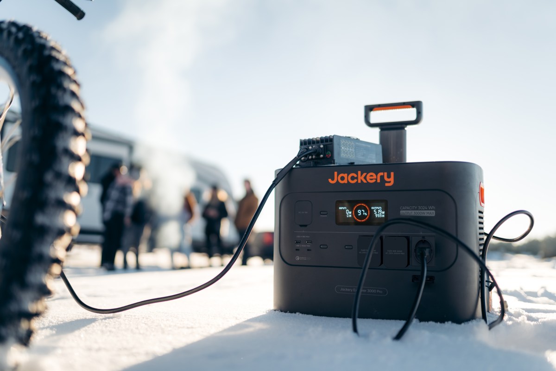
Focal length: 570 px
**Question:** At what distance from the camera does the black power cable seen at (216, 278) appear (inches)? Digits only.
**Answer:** 50.2

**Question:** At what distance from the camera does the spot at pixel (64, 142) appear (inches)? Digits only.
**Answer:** 38.9

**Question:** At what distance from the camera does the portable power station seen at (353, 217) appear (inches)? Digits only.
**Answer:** 51.1

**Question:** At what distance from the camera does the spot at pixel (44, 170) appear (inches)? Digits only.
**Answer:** 38.3

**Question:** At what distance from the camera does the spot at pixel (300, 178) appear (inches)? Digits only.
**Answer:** 52.5

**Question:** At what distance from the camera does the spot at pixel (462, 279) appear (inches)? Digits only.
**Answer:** 49.2

